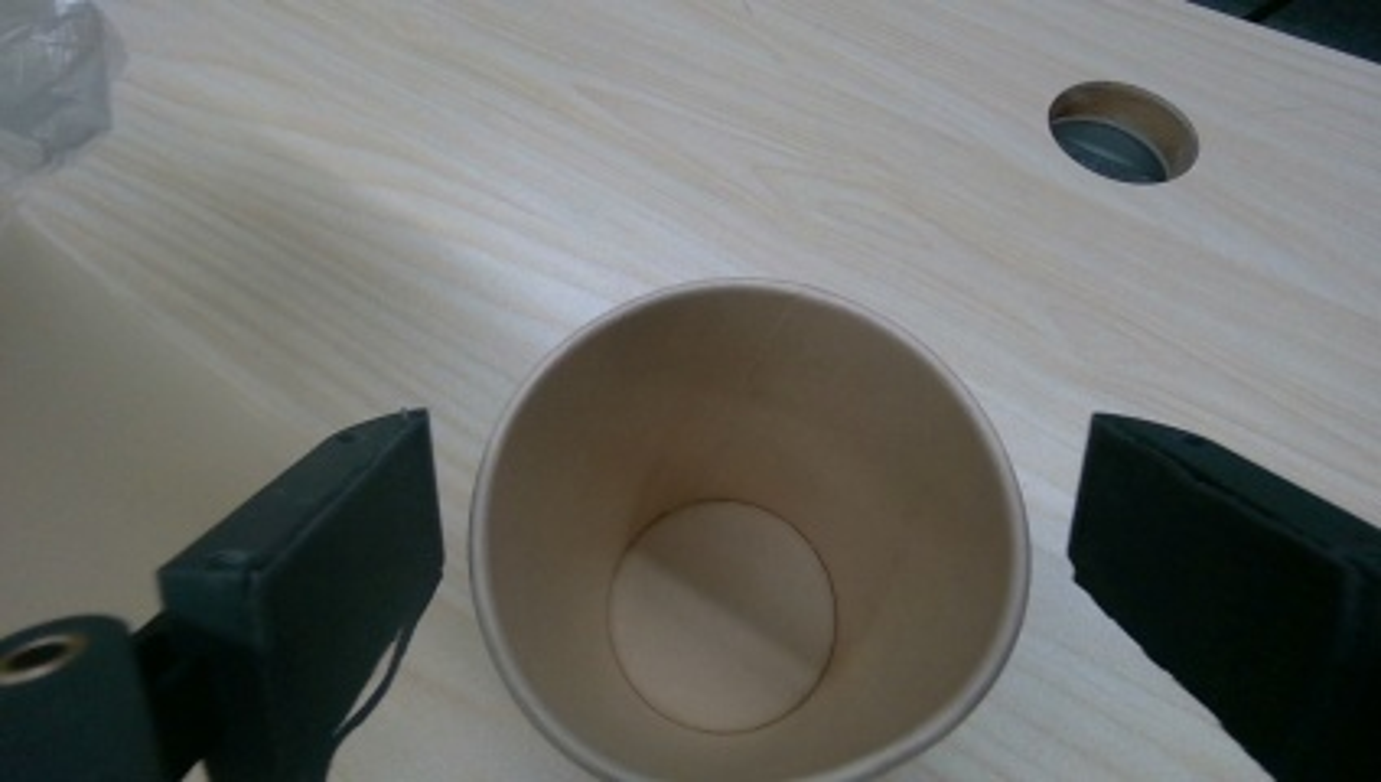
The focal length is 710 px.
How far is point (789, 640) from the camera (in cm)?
16.5
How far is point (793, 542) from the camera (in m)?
0.176
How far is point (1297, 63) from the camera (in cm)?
25.9
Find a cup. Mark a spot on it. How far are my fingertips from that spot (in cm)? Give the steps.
Where the fingertips would meet: at (745, 431), depth ≈ 11.2 cm
Cup: at (750, 562), depth ≈ 17.3 cm
Ahead = object depth - fingertip depth = 17.3 - 11.2 = 6.1 cm
Right of the fingertips ≈ 0.6 cm
Down from the fingertips ≈ 3.6 cm
Straight-line distance = √(ahead² + right² + down²) = √(6.1² + 0.6² + 3.6²) = 7.1 cm
